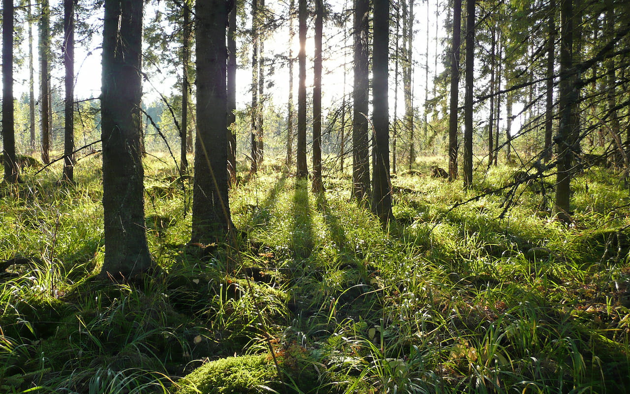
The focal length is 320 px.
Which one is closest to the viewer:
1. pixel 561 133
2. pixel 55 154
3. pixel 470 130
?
pixel 561 133

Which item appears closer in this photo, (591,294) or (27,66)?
(591,294)

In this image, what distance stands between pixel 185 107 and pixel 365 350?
1192 centimetres

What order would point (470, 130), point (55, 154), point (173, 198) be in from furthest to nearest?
point (55, 154) → point (470, 130) → point (173, 198)

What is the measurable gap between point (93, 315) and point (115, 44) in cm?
242

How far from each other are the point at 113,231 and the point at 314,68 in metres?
8.62

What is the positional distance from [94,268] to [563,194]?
7.96 metres

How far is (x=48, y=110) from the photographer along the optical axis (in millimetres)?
14742

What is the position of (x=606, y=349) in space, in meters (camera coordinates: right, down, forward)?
(2.00, 1.05, 2.22)

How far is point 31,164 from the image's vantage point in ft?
37.7

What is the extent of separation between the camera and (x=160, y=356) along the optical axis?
2465 millimetres

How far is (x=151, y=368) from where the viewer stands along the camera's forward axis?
221cm

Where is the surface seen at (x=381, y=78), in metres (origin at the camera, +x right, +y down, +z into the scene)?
(1.15, -2.05, 5.59)

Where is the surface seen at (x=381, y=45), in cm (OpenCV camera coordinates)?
(114, -260, 555)

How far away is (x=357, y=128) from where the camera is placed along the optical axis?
695 cm

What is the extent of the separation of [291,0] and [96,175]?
30.4 ft

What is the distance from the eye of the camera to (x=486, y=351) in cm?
214

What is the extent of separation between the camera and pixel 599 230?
421 cm

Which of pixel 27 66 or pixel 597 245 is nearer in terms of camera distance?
pixel 597 245

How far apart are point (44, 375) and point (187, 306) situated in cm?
119

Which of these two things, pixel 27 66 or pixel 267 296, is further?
pixel 27 66

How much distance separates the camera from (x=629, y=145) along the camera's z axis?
9.07ft

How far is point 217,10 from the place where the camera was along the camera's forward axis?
4.28 metres
